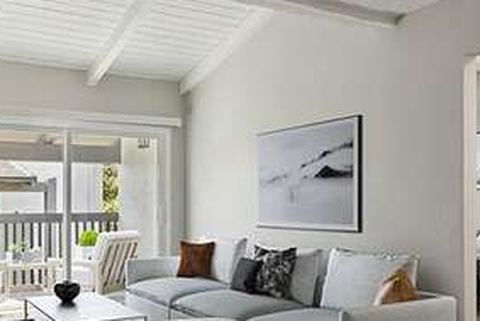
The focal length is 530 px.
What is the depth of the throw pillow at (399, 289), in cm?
314.3
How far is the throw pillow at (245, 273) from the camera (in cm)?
444.5
